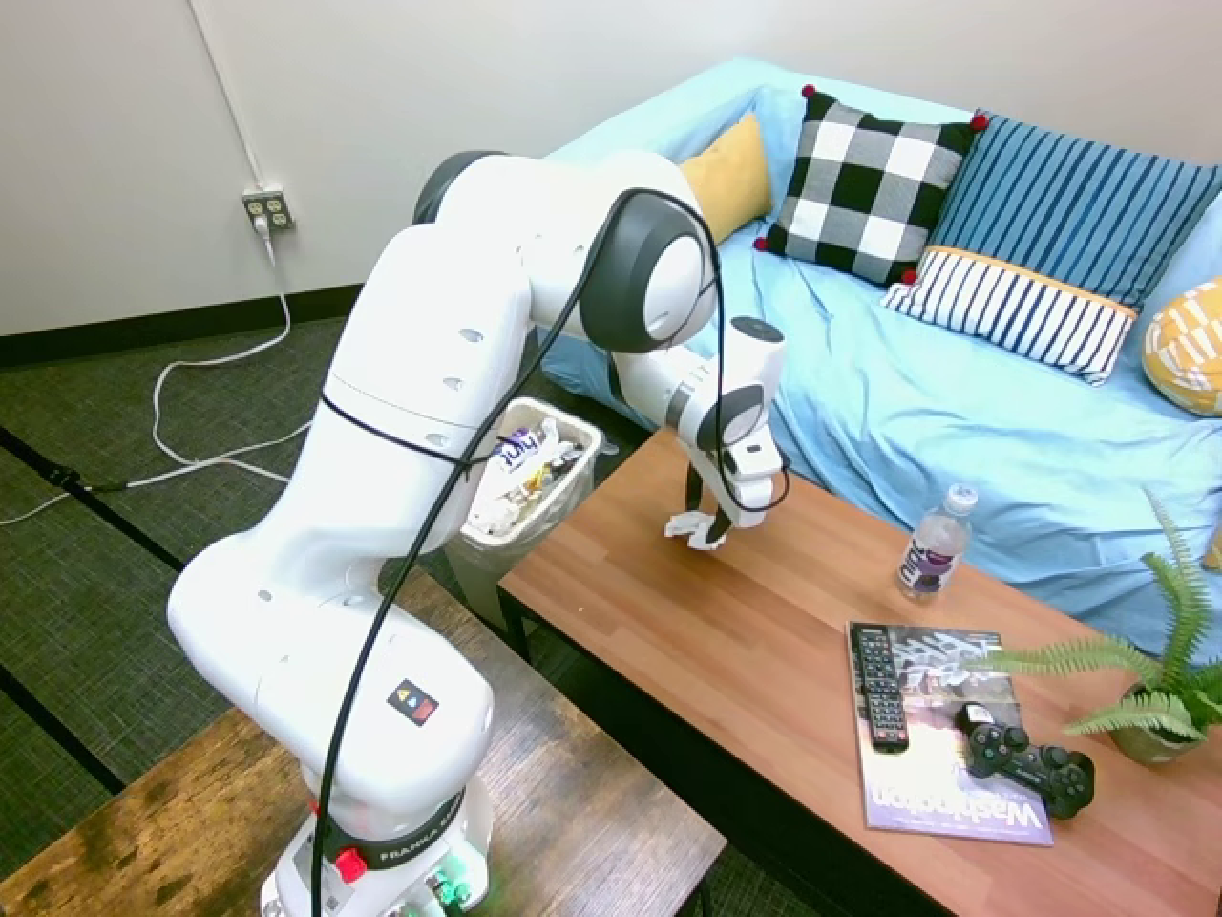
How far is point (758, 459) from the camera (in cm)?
93.4
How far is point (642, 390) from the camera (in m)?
0.87
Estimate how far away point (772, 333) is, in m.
0.87
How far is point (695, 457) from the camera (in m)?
1.06
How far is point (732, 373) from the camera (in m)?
0.84
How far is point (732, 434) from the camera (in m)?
0.85
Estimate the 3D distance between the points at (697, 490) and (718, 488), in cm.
9.9
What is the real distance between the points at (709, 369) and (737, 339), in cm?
5.2
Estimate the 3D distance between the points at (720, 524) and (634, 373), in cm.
27.9
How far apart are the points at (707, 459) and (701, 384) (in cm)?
20.7
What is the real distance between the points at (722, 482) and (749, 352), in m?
0.20
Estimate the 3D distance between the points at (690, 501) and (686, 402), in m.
0.30
